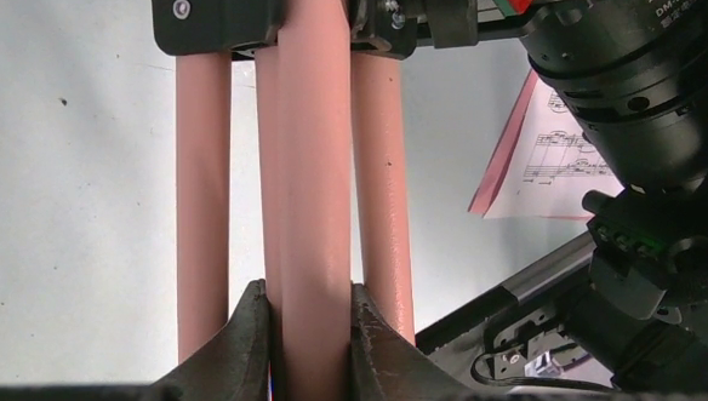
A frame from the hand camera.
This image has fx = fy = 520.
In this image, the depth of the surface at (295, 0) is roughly 10 centimetres.
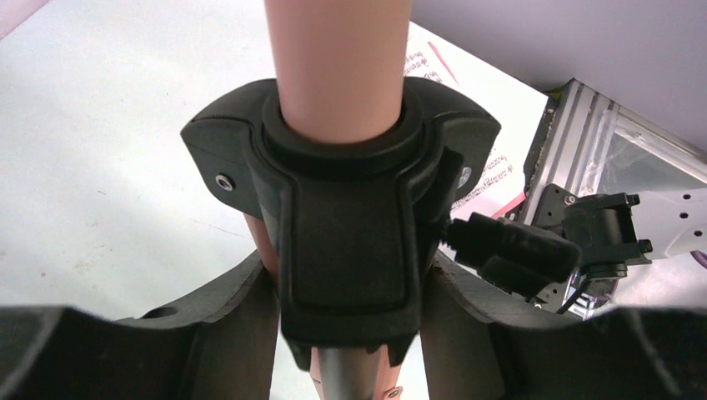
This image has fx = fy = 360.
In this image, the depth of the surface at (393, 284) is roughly 7 centimetres.
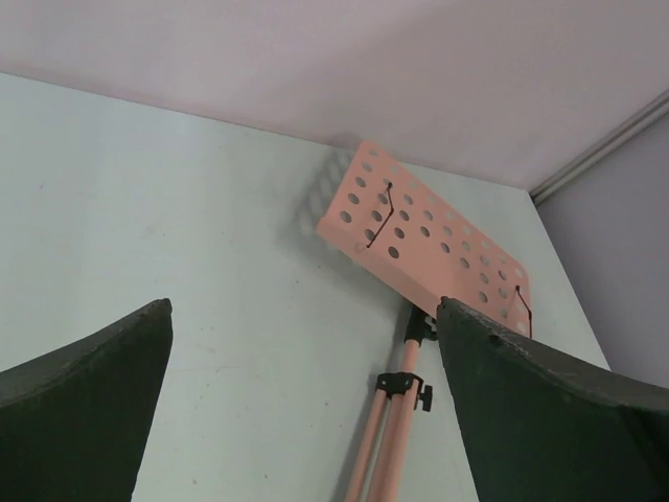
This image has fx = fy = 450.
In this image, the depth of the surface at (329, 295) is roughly 63 centimetres.
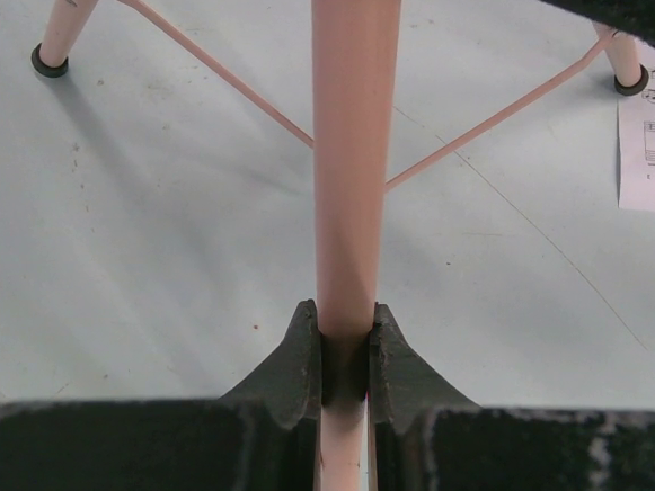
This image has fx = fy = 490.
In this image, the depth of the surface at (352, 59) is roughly 8 centimetres.
